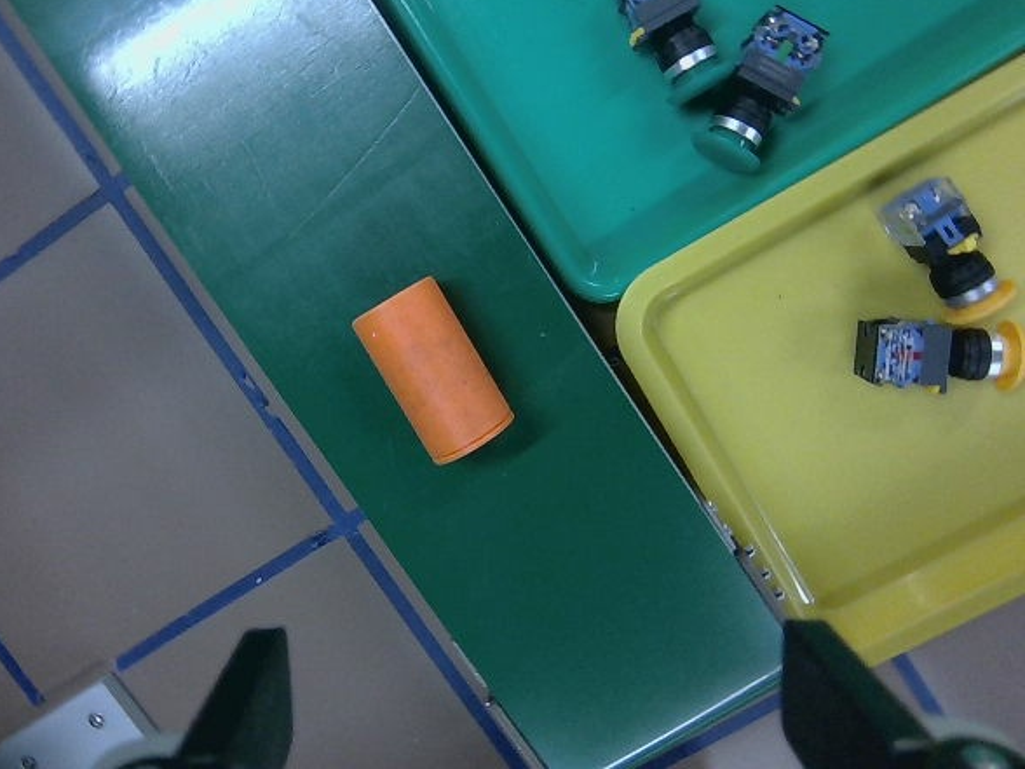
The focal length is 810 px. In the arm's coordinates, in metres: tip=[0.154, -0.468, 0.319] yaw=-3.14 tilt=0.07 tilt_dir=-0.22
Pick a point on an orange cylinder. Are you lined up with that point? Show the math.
Orange cylinder: at (419, 346)
Going straight down, the gripper lands at: (528, 415)
Gap right in the picture ≈ -0.050 m
Gap up in the picture ≈ 0.039 m
Picture right, in the arm's axes = (cos(yaw), sin(yaw)) = (cos(-3.14), sin(-3.14)) = (-1.000, -0.002)
Picture up, in the arm's axes = (-sin(yaw), cos(yaw)) = (0.002, -1.000)
Move = gap right × picture right + gap up × picture up = -0.050 × (-1.000, -0.002) + 0.039 × (0.002, -1.000) = (0.050, -0.039) m
Target = tip + move = (0.154, -0.468) + (0.050, -0.039) = (0.204, -0.507) m
Length of the move = √(0.050² + (-0.039)²) = 0.063 m
Lined up (within 0.02 m)? 0.063 ≥ 0.02, so no
